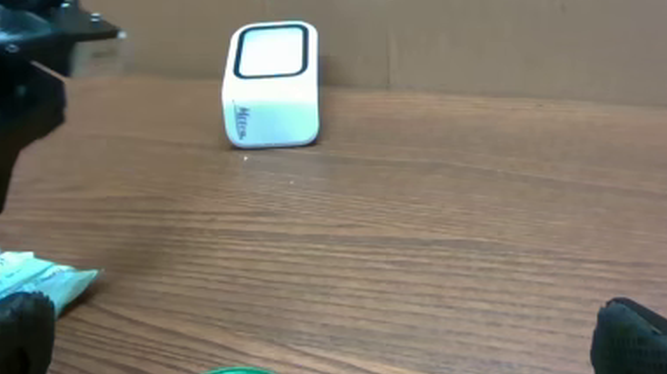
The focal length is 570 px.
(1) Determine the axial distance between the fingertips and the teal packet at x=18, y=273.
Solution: 8.4in
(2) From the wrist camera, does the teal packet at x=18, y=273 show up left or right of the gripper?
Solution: left
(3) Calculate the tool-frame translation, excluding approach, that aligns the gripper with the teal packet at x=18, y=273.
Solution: 7.8in left, then 6.7in down
